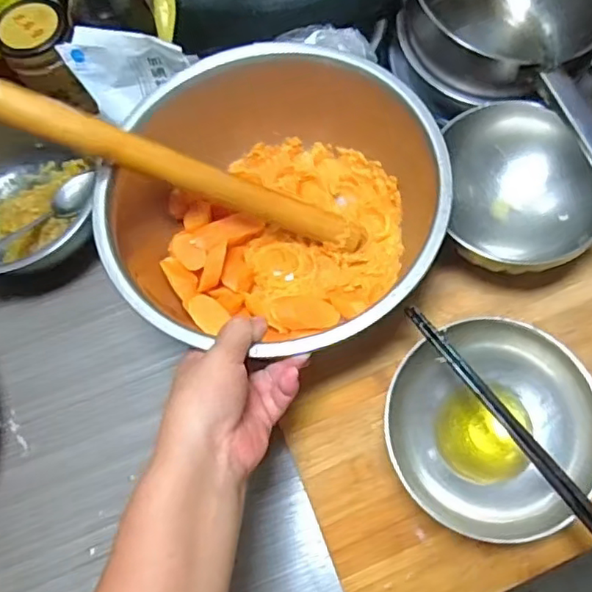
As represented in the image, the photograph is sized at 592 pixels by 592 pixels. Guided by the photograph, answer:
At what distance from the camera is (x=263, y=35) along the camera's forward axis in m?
0.536

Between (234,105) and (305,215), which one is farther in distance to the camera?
(234,105)

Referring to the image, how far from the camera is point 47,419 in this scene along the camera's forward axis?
545 mm

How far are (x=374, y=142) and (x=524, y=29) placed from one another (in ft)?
0.633

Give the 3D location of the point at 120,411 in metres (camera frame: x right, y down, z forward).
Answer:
(-0.158, 0.105, 0.555)

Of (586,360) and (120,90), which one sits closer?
(586,360)

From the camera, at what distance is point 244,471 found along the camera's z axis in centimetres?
35.6

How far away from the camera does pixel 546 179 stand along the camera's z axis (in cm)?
49.1

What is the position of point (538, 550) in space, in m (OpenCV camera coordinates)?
(0.183, 0.191, 0.436)

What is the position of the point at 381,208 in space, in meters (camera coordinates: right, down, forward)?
(0.079, -0.081, 0.534)

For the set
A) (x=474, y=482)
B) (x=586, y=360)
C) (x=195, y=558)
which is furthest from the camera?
(x=586, y=360)

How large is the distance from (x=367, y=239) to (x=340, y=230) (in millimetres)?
33

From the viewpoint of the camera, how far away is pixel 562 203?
48.9 cm

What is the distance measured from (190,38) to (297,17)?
0.101 m

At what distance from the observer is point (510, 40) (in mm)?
568

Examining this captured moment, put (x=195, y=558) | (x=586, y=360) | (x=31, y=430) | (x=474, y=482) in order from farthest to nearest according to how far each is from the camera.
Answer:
(x=31, y=430) > (x=586, y=360) > (x=474, y=482) > (x=195, y=558)

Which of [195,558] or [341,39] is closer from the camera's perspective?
[195,558]

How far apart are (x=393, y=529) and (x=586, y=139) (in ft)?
1.103

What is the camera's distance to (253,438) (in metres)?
0.369

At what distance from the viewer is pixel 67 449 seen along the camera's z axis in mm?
537

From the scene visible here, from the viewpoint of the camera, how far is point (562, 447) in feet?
1.387

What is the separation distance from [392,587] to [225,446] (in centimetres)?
19.4

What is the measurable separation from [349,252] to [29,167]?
35.7 centimetres
